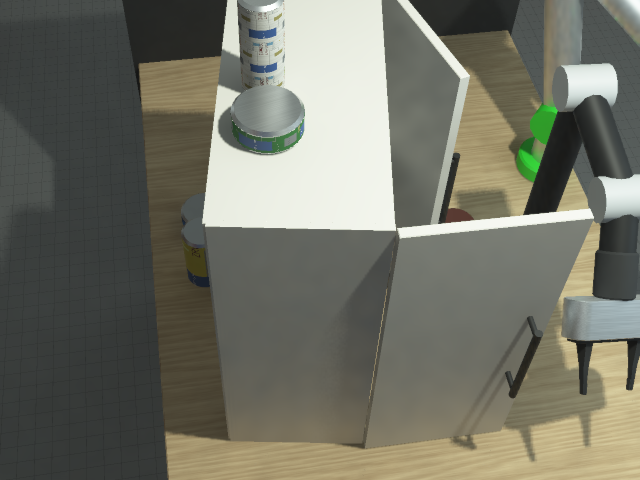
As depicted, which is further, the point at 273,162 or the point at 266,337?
the point at 266,337

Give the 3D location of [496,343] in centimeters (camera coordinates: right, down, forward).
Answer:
(23.2, 13.6, 114.7)

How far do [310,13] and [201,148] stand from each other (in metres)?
0.627

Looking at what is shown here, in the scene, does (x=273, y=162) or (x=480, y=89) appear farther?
(x=480, y=89)

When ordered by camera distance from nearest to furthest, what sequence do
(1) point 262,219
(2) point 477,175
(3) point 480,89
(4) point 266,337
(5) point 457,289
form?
(1) point 262,219
(5) point 457,289
(4) point 266,337
(2) point 477,175
(3) point 480,89

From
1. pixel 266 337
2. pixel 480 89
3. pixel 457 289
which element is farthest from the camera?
pixel 480 89

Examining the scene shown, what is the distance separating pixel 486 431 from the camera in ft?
4.489

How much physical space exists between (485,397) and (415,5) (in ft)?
3.151

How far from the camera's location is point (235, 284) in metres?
1.017

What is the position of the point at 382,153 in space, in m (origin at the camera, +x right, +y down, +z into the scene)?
(0.072, -0.100, 1.006)

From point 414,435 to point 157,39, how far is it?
100.5 centimetres

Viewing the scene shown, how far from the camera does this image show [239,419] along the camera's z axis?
129.3 centimetres

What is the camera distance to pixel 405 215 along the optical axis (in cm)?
139.9

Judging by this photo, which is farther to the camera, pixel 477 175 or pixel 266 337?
pixel 477 175

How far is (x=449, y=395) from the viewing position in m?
1.248

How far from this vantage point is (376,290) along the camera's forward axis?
102.5 cm

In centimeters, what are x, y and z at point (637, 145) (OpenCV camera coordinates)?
(108.6, -32.3, 298.2)

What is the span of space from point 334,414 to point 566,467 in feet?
1.233

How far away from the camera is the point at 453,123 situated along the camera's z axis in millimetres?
1153

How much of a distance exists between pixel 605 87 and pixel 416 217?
346 mm

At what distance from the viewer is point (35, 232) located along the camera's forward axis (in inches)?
105.30

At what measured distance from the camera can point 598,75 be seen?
3.828 feet

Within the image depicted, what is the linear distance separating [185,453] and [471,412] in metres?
0.440
